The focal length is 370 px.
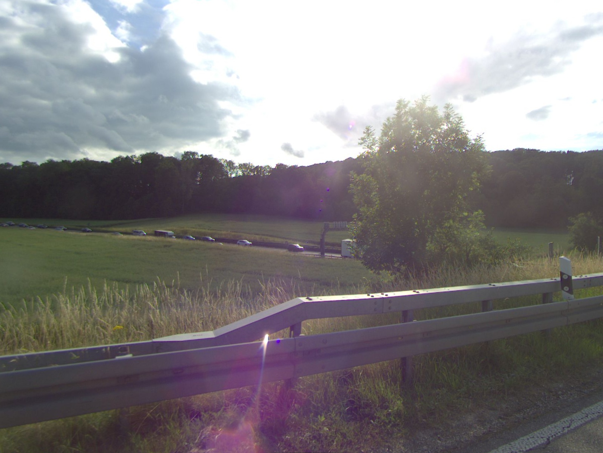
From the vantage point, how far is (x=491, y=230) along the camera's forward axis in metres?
13.9

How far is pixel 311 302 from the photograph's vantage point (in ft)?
79.4

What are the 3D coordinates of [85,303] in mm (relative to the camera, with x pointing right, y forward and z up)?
(-12630, 22138, -4341)

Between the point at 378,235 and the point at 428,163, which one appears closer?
the point at 428,163

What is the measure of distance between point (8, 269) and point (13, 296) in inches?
634

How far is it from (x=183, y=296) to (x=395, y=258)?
15821 millimetres

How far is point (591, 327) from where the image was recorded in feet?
18.3

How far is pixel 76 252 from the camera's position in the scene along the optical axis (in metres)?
60.9

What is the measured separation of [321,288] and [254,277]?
26.9 ft

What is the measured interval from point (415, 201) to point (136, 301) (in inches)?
743

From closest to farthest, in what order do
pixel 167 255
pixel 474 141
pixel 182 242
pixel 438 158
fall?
pixel 474 141, pixel 438 158, pixel 167 255, pixel 182 242

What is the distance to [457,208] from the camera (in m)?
14.0

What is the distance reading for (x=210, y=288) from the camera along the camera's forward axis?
95.5ft

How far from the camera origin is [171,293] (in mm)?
26816

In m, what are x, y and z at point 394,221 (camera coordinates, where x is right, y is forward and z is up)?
(3.51, 13.86, 0.18)

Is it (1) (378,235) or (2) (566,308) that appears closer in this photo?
(2) (566,308)

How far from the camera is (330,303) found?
82.1 feet

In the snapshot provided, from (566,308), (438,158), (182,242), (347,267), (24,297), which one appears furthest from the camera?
(182,242)

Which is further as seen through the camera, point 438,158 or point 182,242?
point 182,242

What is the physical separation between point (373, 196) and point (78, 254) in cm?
5510

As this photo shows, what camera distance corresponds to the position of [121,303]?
2216 cm

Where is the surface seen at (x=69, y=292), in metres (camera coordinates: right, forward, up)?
(-15.38, 25.11, -4.21)

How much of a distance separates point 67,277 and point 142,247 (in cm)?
3910
